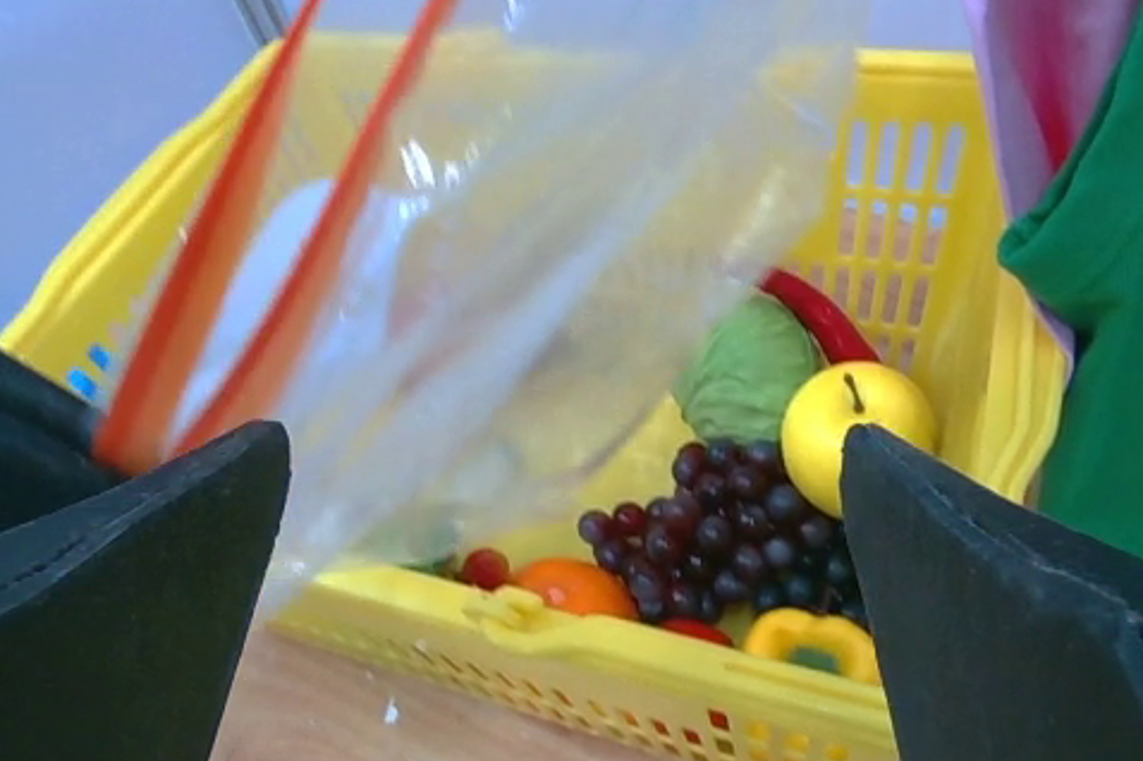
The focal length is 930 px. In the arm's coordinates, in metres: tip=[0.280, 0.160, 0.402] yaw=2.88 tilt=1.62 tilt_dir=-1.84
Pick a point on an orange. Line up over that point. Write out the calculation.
Orange: at (572, 585)
Spot straight below the gripper: below the image
Gap right in the image ≈ -0.064 m
Gap up in the image ≈ 0.151 m
Image right, in the arm's axes = (cos(yaw), sin(yaw)) = (cos(2.88), sin(2.88)) = (-0.966, 0.259)
Image up, in the arm's axes = (-sin(yaw), cos(yaw)) = (-0.259, -0.966)
Move = gap right * image right + gap up * image up = -0.064 * (-0.966, 0.259) + 0.151 * (-0.259, -0.966) = (0.023, -0.162) m
New position = tip + move = (0.280, 0.160) + (0.023, -0.162) = (0.303, -0.002) m
Length of the move = sqrt(0.023^2 + (-0.162)^2) = 0.164 m
Lined up already (within 0.02 m)? 0.164 >= 0.02, so no
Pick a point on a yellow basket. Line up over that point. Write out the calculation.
Yellow basket: at (902, 242)
Spot straight below the gripper: below the image
Gap right in the image ≈ 0.136 m
Gap up in the image ≈ 0.300 m
Image right, in the arm's axes = (cos(yaw), sin(yaw)) = (cos(2.88), sin(2.88)) = (-0.966, 0.259)
Image up, in the arm's axes = (-sin(yaw), cos(yaw)) = (-0.259, -0.966)
Move = gap right * image right + gap up * image up = 0.136 * (-0.966, 0.259) + 0.300 * (-0.259, -0.966) = (-0.209, -0.255) m
New position = tip + move = (0.280, 0.160) + (-0.209, -0.255) = (0.071, -0.095) m
Length of the move = sqrt((-0.209)^2 + (-0.255)^2) = 0.330 m
Lined up already (within 0.02 m)? 0.330 >= 0.02, so no
